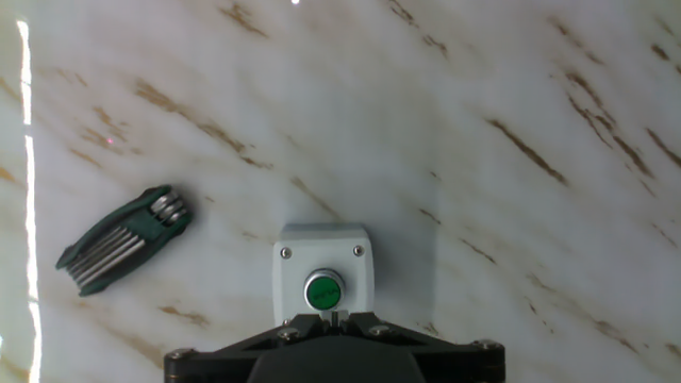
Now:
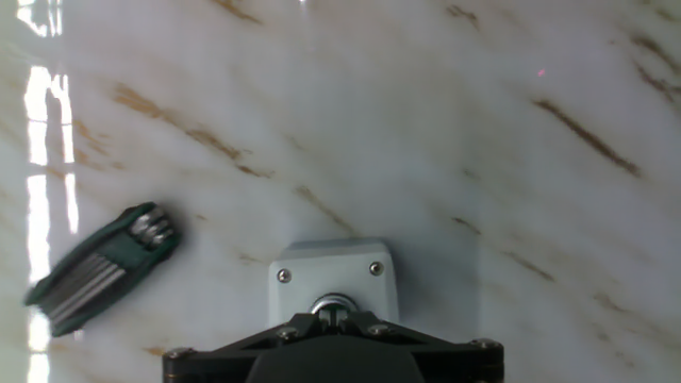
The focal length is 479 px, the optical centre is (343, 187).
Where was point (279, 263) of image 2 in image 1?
[281, 243]
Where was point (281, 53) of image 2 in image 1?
[284, 63]
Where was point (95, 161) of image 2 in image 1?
[115, 145]
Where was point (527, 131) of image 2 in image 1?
[482, 142]
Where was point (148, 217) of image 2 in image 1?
[166, 198]
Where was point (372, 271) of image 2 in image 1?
[355, 253]
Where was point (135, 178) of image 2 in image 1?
[152, 162]
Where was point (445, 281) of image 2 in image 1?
[409, 259]
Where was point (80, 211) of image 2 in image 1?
[102, 188]
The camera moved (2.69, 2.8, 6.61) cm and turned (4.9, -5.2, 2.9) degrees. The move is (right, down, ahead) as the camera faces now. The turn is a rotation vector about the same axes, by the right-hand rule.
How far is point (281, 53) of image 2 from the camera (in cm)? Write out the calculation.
In image 1: (284, 63)
Lens distortion: small
Corrected for the turn = (284, 63) rotated by (-4.9, 5.2, -2.9) degrees = (323, 109)
Disparity in y = 109 − 53 = 56 px
Pixels from centre = 109 − 187 = -78 px
Depth = (focal length × move down − pixels from centre × move ahead) / disparity = (479 × 2.8 − (-78) × 6.61) / 56 = (1341.2 − (-515.58)) / 56 = 1856.78 / 56 = 33.2 cm
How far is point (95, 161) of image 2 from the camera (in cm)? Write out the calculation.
In image 1: (115, 145)
Lens distortion: small
Corrected for the turn = (115, 145) rotated by (-4.9, 5.2, -2.9) degrees = (166, 197)
Disparity in x = 166 − 95 = 71 px
Pixels from centre = 166 − 343 = -177 px
Depth = (focal length × move right − pixels from centre × move ahead) / disparity = (479 × 2.69 − (-177) × 6.61) / 71 = (1288.51 − (-1169.97)) / 71 = 2458.48 / 71 = 34.6 cm
